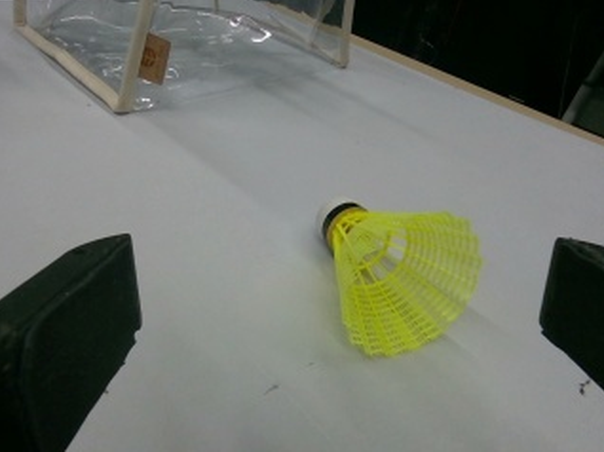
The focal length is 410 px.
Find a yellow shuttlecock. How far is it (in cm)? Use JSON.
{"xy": [409, 261], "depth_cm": 19.5}
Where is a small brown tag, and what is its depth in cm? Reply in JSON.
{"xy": [156, 44], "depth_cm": 28.5}
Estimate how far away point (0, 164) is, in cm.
23.6
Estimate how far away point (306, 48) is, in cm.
46.9
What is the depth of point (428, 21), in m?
1.720
